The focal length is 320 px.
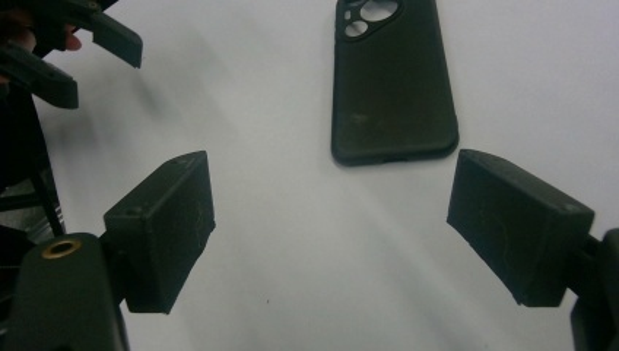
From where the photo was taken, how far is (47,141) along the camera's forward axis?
1.076ft

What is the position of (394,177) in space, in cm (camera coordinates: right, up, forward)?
(5.2, -0.2, 19.3)

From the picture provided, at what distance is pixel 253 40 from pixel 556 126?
247mm

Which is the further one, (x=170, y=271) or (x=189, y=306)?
(x=189, y=306)

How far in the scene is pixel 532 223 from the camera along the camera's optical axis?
0.072m

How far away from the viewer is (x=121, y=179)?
0.881 feet

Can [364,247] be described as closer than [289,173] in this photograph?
Yes

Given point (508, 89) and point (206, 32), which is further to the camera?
point (206, 32)

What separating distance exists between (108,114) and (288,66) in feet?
0.632

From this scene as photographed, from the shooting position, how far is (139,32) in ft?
1.213

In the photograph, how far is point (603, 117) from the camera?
6.75 inches

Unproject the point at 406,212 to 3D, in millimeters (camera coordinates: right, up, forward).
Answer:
(56, -21, 181)

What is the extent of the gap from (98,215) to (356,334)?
0.734 ft

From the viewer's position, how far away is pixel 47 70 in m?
0.183

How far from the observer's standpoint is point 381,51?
228 mm

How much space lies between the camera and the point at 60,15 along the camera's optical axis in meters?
0.227

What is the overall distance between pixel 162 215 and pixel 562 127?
206mm

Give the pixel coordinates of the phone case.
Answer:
[394,81]
